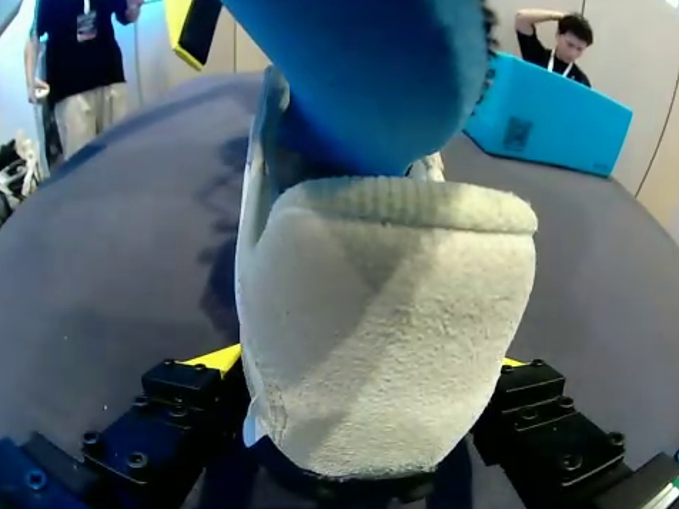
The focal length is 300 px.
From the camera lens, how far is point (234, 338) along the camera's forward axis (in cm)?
14.8

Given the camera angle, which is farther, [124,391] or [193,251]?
[193,251]

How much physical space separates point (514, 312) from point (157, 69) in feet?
7.113

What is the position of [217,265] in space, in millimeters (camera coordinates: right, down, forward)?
(-80, 8, 185)

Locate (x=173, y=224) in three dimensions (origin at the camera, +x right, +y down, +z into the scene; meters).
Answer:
(-0.133, -0.022, 0.213)

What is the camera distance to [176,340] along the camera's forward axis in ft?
0.467

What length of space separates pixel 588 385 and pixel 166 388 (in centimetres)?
20.9

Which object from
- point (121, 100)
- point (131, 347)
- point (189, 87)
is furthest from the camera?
point (121, 100)

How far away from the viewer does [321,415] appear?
0.067m

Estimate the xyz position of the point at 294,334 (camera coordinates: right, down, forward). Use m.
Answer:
(-0.010, 0.017, 0.063)

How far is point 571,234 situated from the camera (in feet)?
0.766

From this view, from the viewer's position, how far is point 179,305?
0.159m

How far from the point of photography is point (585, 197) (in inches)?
11.83

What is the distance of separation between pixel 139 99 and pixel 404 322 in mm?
2219

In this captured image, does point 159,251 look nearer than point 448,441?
No

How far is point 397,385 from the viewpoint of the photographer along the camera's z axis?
63 millimetres

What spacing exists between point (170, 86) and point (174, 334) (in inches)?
81.08

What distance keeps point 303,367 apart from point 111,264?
0.196 m

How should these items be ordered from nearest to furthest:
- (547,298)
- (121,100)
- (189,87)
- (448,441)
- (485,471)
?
(448,441) < (485,471) < (547,298) < (189,87) < (121,100)

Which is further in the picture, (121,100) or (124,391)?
(121,100)

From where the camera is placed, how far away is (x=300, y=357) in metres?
0.064

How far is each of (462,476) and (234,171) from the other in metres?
0.298

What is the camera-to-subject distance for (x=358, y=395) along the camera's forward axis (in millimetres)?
64
